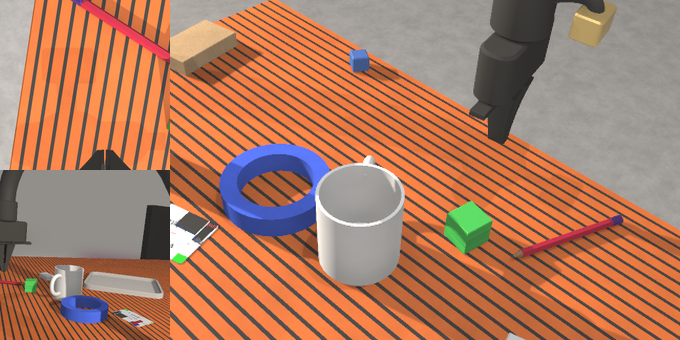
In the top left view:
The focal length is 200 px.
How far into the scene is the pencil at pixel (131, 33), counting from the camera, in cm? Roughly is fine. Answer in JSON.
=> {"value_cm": 19}
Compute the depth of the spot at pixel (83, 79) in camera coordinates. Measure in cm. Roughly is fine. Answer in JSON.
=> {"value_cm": 21}
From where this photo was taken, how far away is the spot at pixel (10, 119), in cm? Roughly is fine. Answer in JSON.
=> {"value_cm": 113}
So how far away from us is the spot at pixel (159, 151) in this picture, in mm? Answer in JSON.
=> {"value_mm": 202}
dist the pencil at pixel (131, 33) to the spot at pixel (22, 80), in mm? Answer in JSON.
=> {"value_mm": 997}
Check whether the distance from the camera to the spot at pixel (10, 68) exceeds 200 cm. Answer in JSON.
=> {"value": false}
